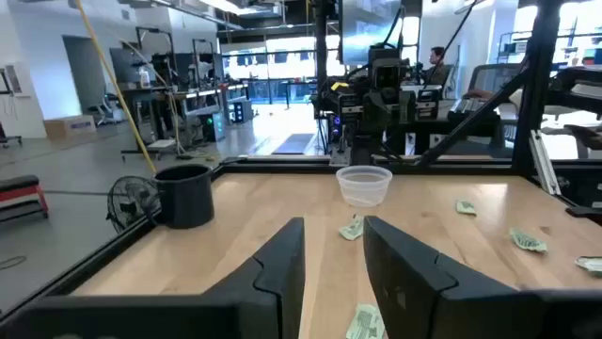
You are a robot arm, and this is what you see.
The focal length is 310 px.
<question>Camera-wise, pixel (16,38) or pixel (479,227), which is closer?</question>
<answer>Pixel (479,227)</answer>
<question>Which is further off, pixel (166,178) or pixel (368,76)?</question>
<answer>Pixel (368,76)</answer>
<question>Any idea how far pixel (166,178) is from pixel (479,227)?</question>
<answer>0.54 m</answer>
